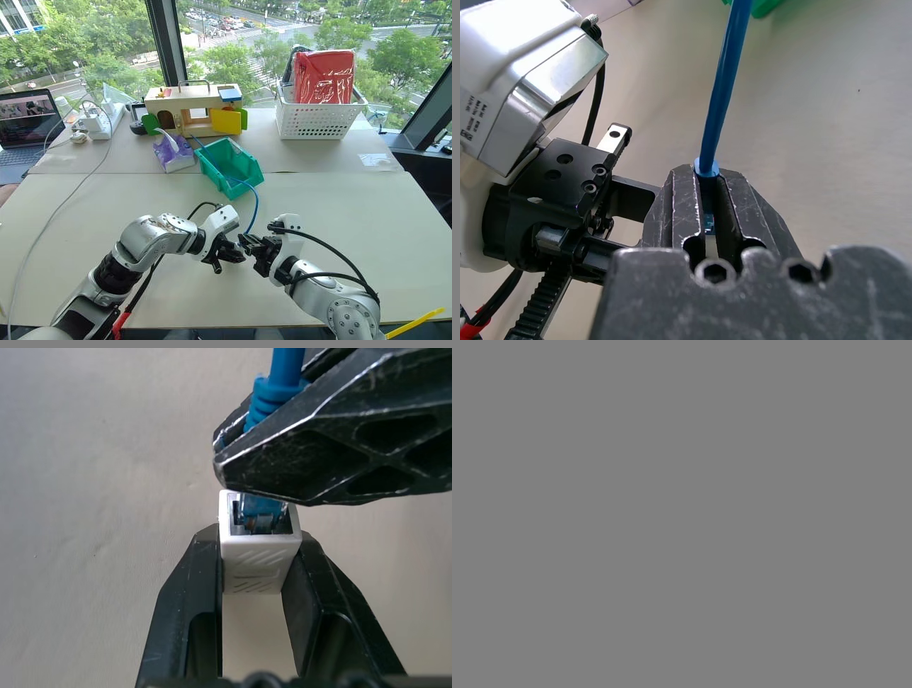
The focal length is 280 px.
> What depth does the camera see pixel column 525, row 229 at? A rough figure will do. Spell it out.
four inches
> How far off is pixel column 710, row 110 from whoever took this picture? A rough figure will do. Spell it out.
three inches
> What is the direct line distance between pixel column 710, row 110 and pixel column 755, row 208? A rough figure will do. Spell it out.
one inch
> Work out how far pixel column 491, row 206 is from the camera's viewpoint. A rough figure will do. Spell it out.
four inches
